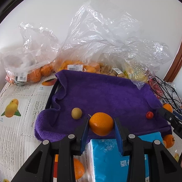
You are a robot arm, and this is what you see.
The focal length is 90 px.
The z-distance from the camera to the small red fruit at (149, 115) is 23 centimetres.
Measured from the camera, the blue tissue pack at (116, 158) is 10 centimetres away.
